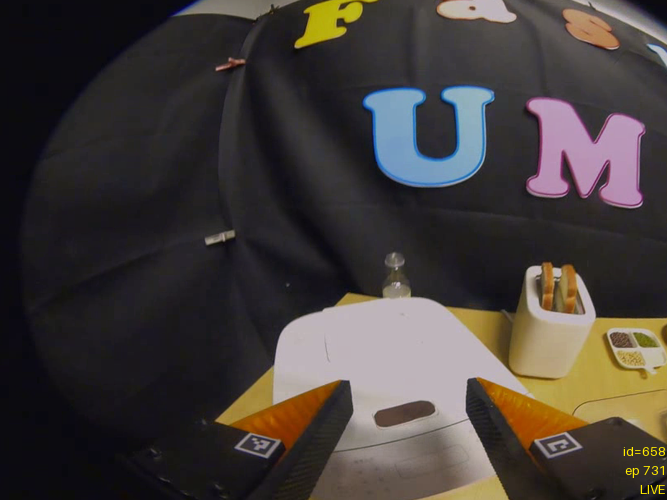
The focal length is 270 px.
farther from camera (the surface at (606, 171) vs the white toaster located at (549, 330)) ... surface at (606, 171)
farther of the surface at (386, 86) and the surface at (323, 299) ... surface at (323, 299)
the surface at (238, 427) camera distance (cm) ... 8.5
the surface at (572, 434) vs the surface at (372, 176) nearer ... surface at (572, 434)
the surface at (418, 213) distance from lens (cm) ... 62.5
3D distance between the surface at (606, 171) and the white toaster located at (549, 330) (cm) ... 50.7
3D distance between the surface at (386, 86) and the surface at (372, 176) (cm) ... 28.9
